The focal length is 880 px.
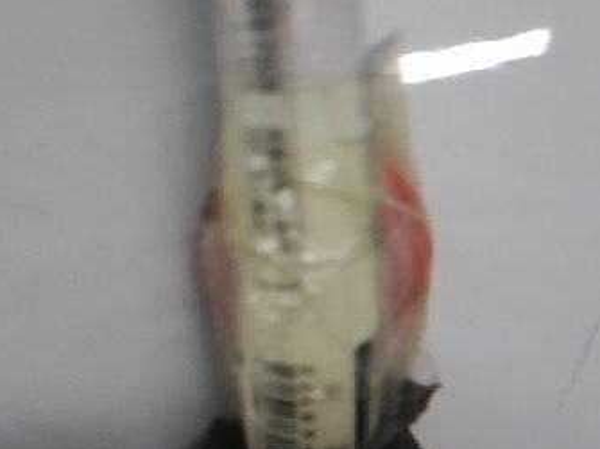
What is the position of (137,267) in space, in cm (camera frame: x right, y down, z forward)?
(-2.1, 0.5, 11.2)

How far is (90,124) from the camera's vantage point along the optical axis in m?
0.107

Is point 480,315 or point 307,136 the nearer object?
point 307,136

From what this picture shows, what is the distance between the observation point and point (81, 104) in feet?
0.350

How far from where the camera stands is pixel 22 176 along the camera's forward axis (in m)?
0.108

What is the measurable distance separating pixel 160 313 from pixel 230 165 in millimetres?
30

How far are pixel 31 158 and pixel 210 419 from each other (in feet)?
0.136

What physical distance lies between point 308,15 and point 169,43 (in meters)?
0.022

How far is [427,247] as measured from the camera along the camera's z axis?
0.373 ft

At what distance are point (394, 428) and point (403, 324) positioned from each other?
0.042ft

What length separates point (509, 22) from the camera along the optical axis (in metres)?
0.110

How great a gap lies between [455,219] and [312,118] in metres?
0.035

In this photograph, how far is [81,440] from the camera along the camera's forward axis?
0.385 ft

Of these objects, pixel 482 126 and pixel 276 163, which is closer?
pixel 276 163

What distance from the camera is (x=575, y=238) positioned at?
11.9 cm

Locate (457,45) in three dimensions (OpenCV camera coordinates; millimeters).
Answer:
(20, -22, 110)

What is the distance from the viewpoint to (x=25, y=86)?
0.106m

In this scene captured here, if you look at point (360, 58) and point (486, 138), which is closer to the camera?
point (360, 58)

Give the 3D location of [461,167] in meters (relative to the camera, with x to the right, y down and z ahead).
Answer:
(0.021, -0.007, 0.114)

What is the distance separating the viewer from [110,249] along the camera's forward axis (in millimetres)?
111
